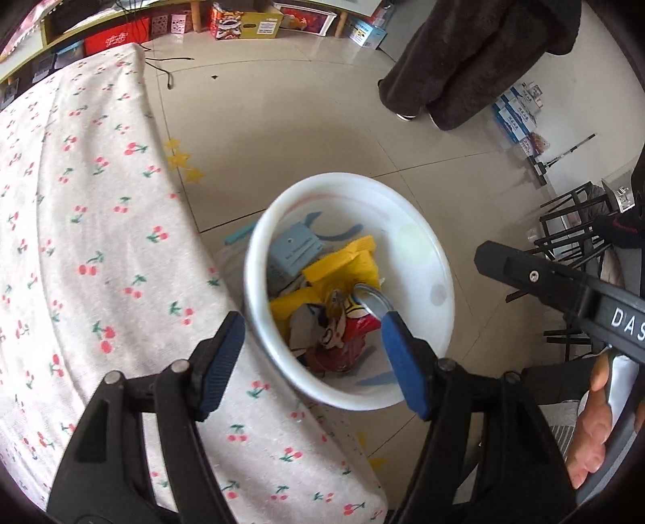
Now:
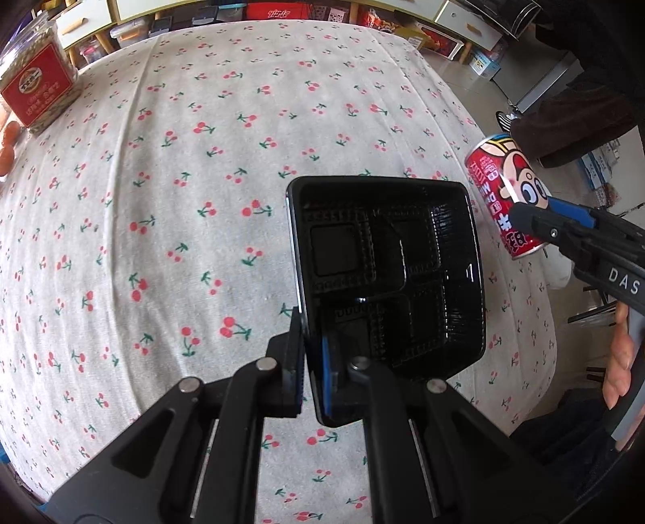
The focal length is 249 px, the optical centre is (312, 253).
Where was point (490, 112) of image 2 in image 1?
[371, 83]
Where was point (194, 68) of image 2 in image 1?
out of view
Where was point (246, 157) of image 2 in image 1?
out of view
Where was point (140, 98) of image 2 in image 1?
out of view
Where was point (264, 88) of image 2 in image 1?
out of view
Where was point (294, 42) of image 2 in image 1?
out of view
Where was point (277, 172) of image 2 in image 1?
out of view
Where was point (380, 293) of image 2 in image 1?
out of view
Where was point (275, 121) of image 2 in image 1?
out of view
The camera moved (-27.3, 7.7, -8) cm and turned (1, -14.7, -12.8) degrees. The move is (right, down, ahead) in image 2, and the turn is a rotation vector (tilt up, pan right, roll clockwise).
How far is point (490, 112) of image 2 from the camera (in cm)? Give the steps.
In image 1: (371, 83)
Lens distortion: too large to triangulate
Depth ≈ 83.9 cm
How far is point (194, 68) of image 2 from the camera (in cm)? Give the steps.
In image 1: out of view, so can't triangulate
Depth ≈ 17.6 cm
